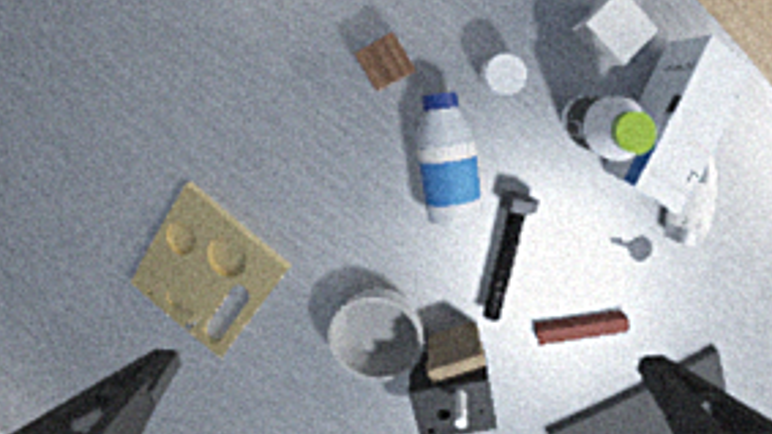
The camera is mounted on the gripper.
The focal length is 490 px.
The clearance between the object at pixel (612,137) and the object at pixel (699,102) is 1.1 centimetres.
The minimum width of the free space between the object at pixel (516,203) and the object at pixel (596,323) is 3.8 centimetres.
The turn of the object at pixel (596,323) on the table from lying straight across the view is 9°.
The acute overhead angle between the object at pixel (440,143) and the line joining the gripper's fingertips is 81°.
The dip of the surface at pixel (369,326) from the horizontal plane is 0°.
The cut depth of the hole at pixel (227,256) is 1.0 centimetres.
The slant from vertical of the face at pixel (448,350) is 1°.
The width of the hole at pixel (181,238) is 3.5 centimetres.
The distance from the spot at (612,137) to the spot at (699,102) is 9.4 centimetres.
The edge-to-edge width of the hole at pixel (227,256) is 4.3 centimetres.
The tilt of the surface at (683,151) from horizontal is 0°.
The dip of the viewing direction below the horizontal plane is 74°.
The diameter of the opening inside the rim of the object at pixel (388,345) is 8.1 centimetres.
